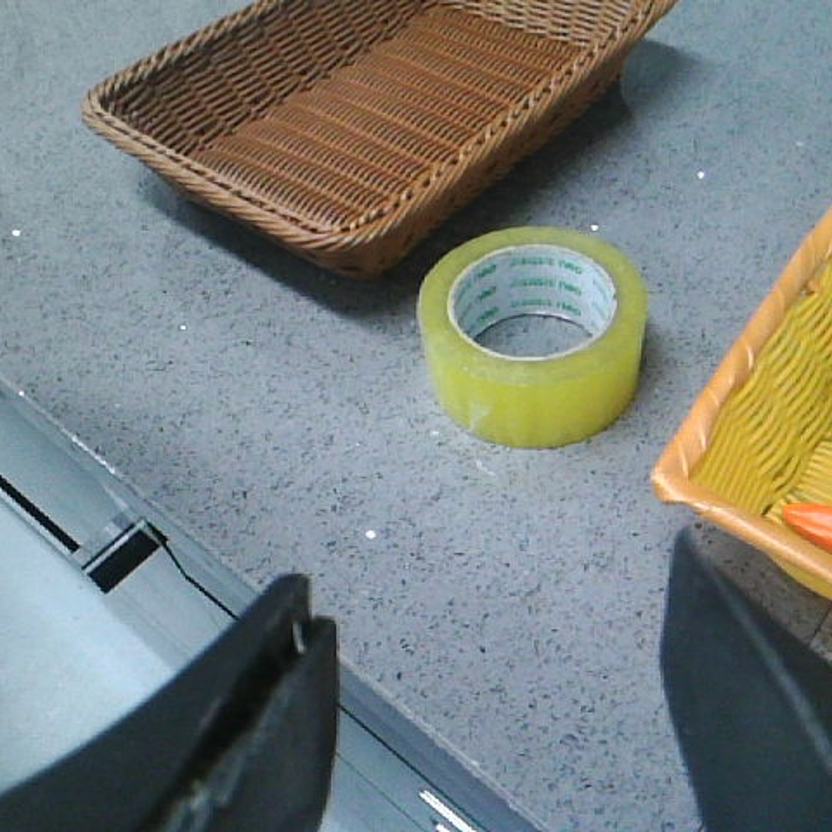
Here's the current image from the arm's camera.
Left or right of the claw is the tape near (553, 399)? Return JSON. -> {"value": "right"}
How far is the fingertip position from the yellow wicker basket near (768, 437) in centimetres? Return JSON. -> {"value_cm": 27.6}
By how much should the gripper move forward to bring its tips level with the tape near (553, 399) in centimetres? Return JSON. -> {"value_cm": 26.5}
